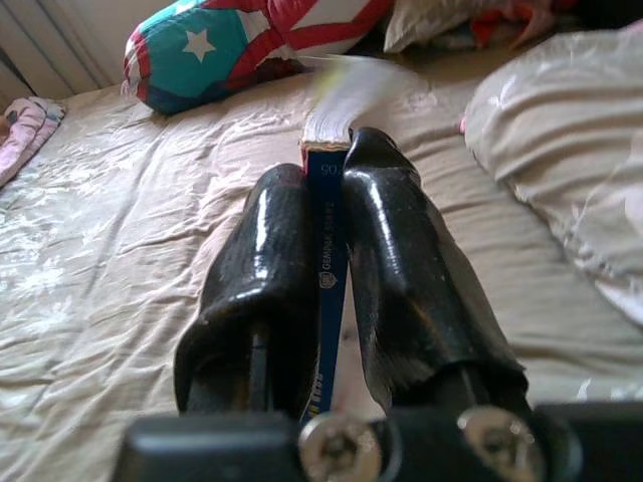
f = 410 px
- Does pixel [139, 54] or pixel [50, 403] sit farther from the camera?
= pixel [139, 54]
- Which one's nearer, pixel [44, 399] or pixel [268, 71]?
= pixel [44, 399]
- Does pixel [130, 124] lie beyond 2000 millimeters of the camera? (yes/no)
= no
